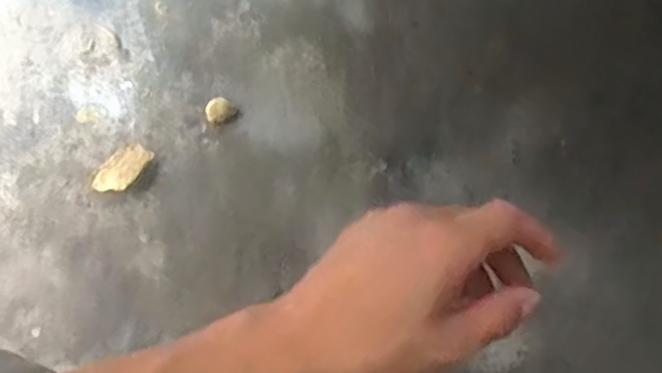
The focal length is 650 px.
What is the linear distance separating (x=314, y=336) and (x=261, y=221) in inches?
16.57

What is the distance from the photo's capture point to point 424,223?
0.988 ft

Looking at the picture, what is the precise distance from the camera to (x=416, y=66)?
74.5 centimetres

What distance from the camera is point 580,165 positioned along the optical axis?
735 mm

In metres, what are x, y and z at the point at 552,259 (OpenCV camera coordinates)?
(0.232, 0.075, 0.717)

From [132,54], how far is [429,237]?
513mm

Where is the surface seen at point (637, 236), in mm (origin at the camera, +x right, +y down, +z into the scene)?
(320, 51, 724)

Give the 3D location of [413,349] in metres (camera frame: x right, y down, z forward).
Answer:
(0.034, 0.069, 0.288)

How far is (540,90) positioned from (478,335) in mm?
506

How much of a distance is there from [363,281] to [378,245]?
0.019m

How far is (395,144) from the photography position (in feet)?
2.372

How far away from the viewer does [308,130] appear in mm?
706

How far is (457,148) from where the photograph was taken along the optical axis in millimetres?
731

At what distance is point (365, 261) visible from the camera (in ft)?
0.977

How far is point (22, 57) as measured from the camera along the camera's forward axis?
2.244 ft

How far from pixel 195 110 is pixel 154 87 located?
0.175ft

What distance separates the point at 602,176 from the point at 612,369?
0.198 metres

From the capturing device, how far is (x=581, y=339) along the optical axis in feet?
2.296
